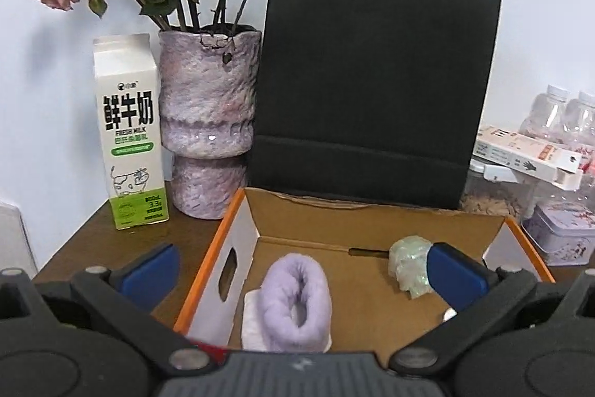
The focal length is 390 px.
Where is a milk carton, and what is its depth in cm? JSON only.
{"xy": [131, 129], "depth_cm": 41.0}
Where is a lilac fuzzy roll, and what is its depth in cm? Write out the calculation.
Pixel: (299, 304)
Edge pixels: (258, 302), (331, 302)
Size in pixels = 331 - 258 = 73 px
True size: about 5.8 cm
Depth = focal length * true size / size in pixels = 390 * 5.8 / 73 = 31.0 cm
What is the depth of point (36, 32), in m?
0.536
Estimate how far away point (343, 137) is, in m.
0.435
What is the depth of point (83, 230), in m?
0.430
